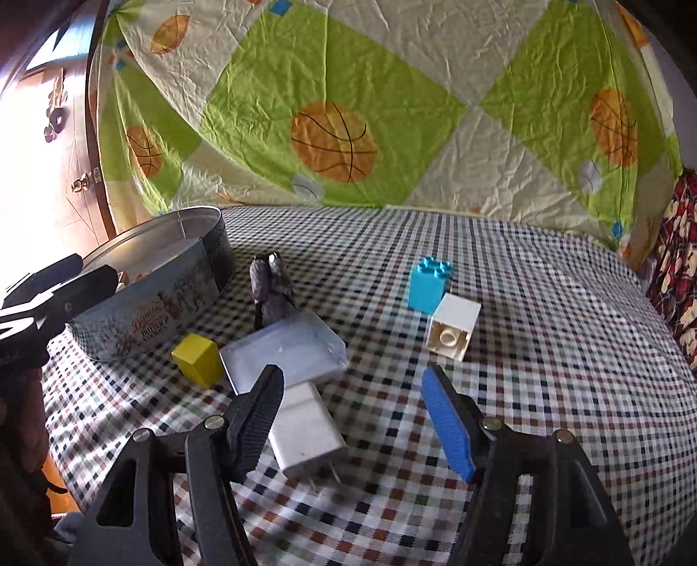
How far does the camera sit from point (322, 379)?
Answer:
I'd estimate 171 mm.
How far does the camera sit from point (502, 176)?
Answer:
I'd estimate 379 mm.
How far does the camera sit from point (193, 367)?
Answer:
I'd estimate 156 mm.
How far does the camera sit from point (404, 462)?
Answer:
I'd estimate 129 mm.
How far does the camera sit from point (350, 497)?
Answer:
I'd estimate 113 mm.
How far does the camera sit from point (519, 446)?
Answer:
I'd estimate 60 mm.
